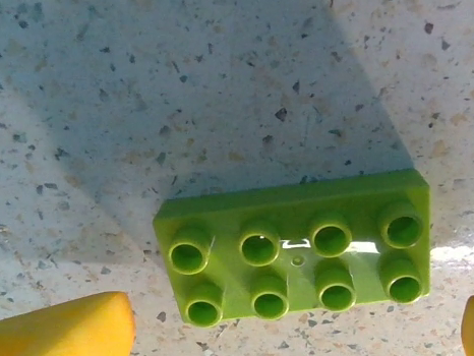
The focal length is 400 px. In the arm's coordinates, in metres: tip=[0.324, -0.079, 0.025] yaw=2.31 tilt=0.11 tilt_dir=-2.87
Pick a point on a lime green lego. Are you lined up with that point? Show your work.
Lime green lego: pixel (294, 250)
Spot straight below the gripper: (295, 304)
Error right in the picture ≈ -0.001 m
Error up in the picture ≈ 0.014 m
Picture right, in the arm's axes = (cos(yaw), sin(yaw)) = (cos(2.31), sin(2.31)) = (-0.674, 0.739)
Picture up, in the arm's axes = (-sin(yaw), cos(yaw)) = (-0.739, -0.674)
Move = error right × picture right + error up × picture up = -0.001 × (-0.674, 0.739) + 0.014 × (-0.739, -0.674) = (-0.010, -0.010) m
New position = tip + move = (0.324, -0.079) + (-0.010, -0.010) = (0.314, -0.089) m
Length of the move = √((-0.010)² + (-0.010)²) = 0.014 m
Lined up (within 0.02 m)? 0.014 < 0.02, so yes
